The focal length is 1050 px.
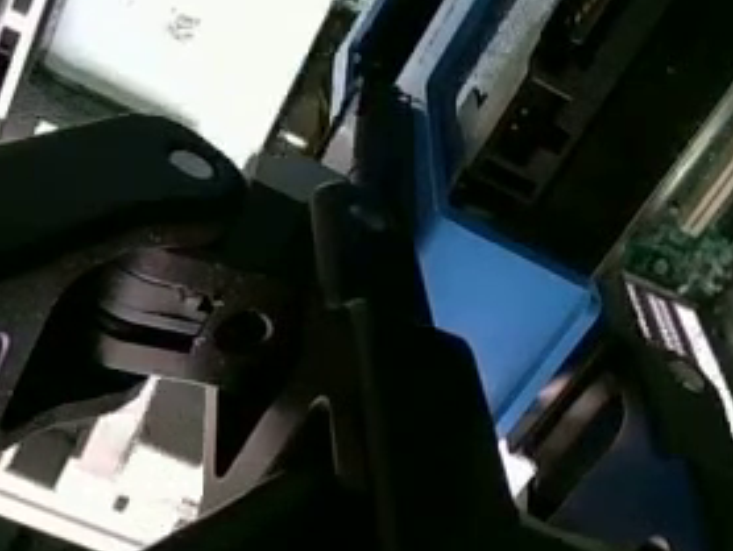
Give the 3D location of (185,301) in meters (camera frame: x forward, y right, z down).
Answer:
(0.106, -0.018, 0.003)

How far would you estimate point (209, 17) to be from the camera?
0.334 metres

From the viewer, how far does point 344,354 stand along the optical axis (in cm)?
9.3

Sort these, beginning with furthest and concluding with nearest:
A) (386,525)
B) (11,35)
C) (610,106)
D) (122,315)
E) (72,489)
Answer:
(72,489)
(11,35)
(610,106)
(122,315)
(386,525)

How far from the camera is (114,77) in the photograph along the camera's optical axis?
345mm

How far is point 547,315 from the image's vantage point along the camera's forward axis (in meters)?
0.130

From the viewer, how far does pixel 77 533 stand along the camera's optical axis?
2.191 feet

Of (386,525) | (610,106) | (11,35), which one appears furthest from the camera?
(11,35)

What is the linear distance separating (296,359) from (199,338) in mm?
11

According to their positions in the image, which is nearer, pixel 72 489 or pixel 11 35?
pixel 11 35

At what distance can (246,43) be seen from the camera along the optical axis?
33.8 centimetres

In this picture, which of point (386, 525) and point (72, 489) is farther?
point (72, 489)

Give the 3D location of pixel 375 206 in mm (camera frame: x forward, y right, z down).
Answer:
(117, 1, -8)

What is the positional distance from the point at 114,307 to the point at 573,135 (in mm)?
59

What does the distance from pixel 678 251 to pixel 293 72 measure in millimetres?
263

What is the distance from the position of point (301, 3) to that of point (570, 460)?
23.6 centimetres

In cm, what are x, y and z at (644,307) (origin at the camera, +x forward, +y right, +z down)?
(49.5, 13.4, 1.5)

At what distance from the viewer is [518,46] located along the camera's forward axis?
132 mm

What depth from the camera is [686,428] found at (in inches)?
4.41

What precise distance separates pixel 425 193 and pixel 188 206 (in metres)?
0.037

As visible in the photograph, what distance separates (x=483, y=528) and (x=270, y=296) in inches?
1.52

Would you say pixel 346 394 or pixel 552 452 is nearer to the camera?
pixel 346 394

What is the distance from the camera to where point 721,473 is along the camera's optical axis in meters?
0.102
